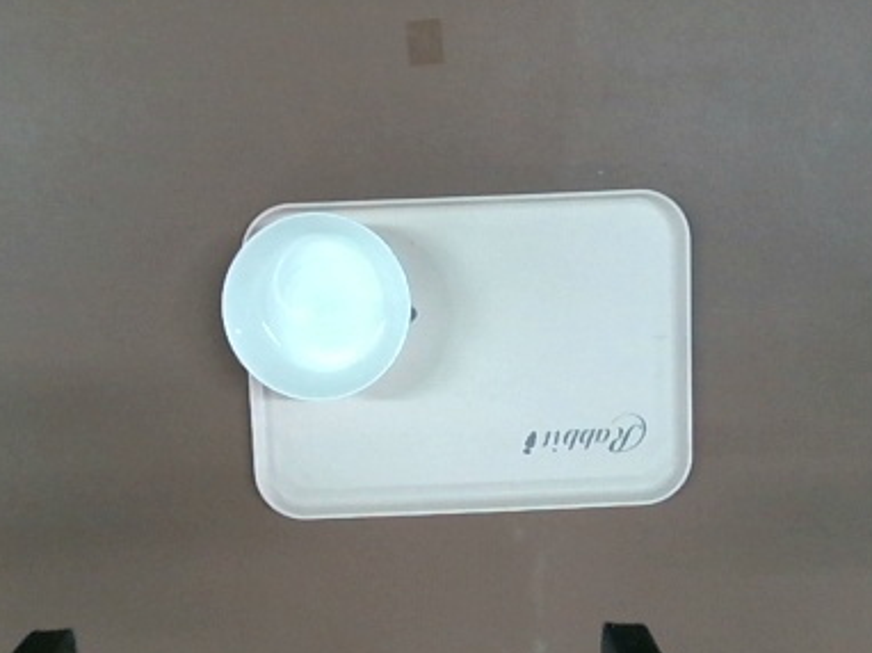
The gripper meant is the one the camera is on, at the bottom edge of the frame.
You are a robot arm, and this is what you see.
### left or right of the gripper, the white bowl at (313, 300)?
left

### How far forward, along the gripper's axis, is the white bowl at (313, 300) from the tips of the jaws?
~43.5 cm

